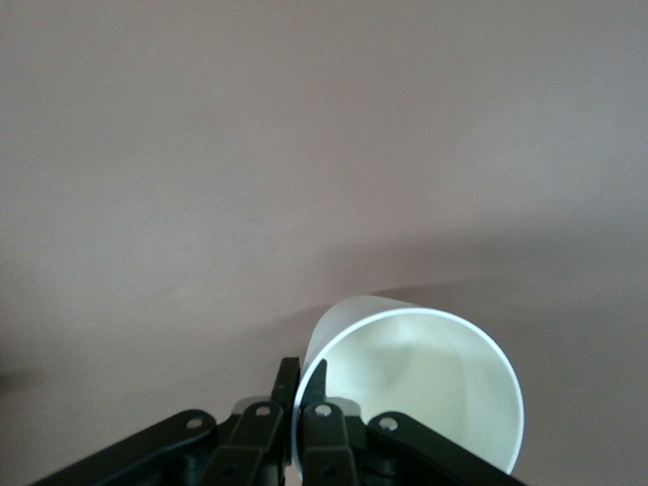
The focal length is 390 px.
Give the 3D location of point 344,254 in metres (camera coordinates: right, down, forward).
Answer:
(0.011, 0.004, 0.237)

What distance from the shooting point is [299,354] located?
0.778ft

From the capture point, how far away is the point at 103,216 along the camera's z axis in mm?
242

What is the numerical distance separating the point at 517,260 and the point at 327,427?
17.3 centimetres

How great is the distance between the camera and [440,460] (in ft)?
0.311

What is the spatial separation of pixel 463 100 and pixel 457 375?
0.158 metres

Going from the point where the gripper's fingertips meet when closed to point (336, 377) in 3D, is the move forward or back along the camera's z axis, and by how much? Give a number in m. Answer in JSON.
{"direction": "forward", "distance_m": 0.048}

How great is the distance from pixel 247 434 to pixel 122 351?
173mm

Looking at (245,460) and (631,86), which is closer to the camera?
(245,460)

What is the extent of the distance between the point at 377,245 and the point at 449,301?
0.054 m

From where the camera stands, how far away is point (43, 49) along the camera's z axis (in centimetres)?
24.3

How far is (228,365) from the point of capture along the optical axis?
9.40 inches

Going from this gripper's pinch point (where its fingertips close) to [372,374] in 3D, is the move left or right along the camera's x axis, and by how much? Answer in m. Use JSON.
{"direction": "right", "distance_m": 0.035}

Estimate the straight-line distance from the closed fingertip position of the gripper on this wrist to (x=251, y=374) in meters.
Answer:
0.084

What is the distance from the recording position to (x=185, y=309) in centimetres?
24.0

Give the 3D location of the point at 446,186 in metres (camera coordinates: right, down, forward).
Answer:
(0.071, -0.036, 0.235)

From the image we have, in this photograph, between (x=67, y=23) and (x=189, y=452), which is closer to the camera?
(x=189, y=452)

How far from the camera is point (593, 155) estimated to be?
0.232 meters

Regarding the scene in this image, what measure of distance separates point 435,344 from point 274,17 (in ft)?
0.699

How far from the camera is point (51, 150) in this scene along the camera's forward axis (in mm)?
243

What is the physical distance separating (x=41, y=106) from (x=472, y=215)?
275mm

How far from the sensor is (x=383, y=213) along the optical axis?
0.236 meters

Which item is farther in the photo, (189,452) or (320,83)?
(320,83)

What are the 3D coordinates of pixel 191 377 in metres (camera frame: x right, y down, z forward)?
(-0.083, 0.080, 0.240)

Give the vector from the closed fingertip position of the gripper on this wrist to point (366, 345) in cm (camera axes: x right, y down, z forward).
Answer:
(3.2, -0.8, 5.0)
